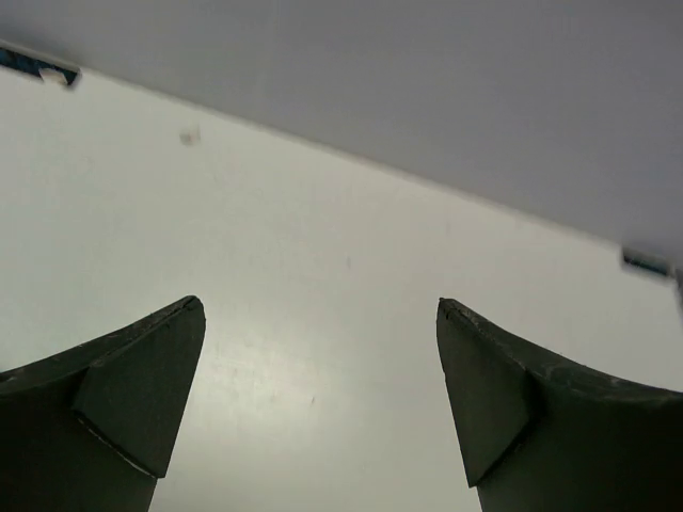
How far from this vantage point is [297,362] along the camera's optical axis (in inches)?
19.21

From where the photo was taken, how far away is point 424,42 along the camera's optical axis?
1.419ft

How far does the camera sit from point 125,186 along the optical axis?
20.03 inches

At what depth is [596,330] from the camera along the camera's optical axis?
65.6 cm

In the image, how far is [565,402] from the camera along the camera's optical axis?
0.064 m

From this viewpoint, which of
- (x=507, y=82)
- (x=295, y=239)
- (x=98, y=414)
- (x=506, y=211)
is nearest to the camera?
(x=98, y=414)

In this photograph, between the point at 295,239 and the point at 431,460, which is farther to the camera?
the point at 295,239

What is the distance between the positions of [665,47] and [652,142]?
0.433 feet

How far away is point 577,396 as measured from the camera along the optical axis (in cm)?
6.2

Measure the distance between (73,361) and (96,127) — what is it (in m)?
0.539

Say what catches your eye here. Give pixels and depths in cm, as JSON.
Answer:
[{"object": "grey back wall", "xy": [427, 85], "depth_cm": 47.9}]

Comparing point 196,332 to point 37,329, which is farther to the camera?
point 37,329

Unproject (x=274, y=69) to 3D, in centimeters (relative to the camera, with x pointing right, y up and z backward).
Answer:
(-6.9, 22.4, -49.2)

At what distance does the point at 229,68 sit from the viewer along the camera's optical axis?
50.1cm

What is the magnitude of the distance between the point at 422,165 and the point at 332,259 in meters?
0.188

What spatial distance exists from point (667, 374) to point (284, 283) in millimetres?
632

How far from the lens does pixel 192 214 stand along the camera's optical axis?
52.2 cm

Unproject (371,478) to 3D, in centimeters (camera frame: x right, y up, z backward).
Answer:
(4.3, -24.1, -46.0)
